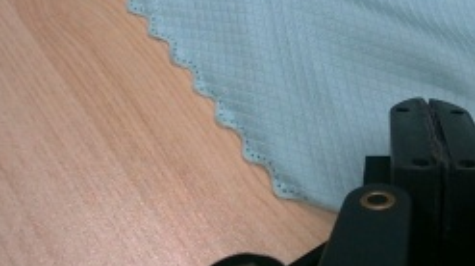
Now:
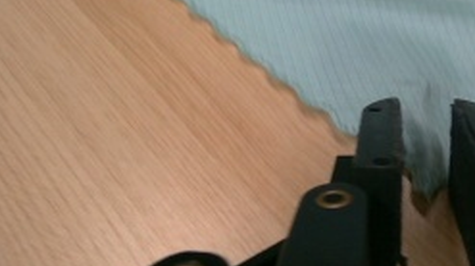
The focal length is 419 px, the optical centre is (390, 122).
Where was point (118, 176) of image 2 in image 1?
[38, 221]
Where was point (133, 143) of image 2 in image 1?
[61, 183]
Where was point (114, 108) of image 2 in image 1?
[45, 140]
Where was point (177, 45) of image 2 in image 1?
[125, 71]
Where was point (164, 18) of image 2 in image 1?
[114, 38]
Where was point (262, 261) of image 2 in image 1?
on the gripper
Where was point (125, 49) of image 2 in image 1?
[67, 71]
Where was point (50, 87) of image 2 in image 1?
out of view
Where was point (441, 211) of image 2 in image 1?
out of view
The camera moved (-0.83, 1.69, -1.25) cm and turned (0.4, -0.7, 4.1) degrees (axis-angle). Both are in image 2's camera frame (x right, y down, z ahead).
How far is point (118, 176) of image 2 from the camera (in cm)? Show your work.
In image 1: (38, 221)
Lens distortion: small
With the camera's turn undone = (38, 221) rotated by (-0.4, 0.7, -4.1) degrees = (54, 248)
Shift in y = 248 − 176 = 72 px
Pixels from centre = 248 − 122 = 126 px
Depth = (focal length × move down − pixels from centre × move ahead) ÷ shift = (419 × 1.69 − 126 × (-1.25)) ÷ 72 = (708.11 − (-157.5)) ÷ 72 = 865.61 ÷ 72 = 12.0 cm
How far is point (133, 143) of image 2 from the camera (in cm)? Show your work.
In image 1: (61, 183)
Lens distortion: small
With the camera's turn undone = (61, 183) rotated by (-0.4, 0.7, -4.1) degrees = (74, 208)
Shift in y = 208 − 143 = 65 px
Pixels from centre = 208 − 122 = 86 px
Depth = (focal length × move down − pixels from centre × move ahead) ÷ shift = (419 × 1.69 − 86 × (-1.25)) ÷ 65 = (708.11 − (-107.5)) ÷ 65 = 815.61 ÷ 65 = 12.5 cm
